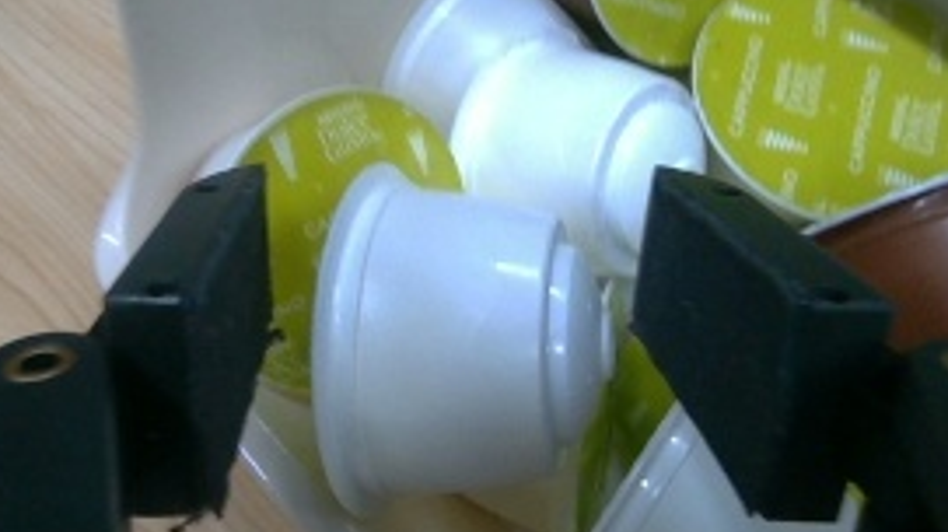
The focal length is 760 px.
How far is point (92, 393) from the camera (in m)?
0.061
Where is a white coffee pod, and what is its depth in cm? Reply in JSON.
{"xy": [460, 323], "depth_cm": 9.5}
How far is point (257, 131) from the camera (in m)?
0.120
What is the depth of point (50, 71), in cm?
23.2
